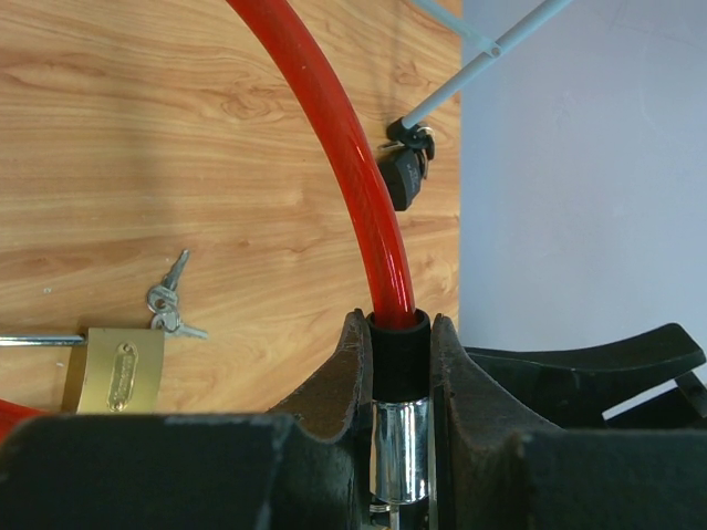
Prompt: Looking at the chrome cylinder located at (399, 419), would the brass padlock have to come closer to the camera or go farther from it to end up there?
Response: closer

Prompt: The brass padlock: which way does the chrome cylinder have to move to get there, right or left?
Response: left

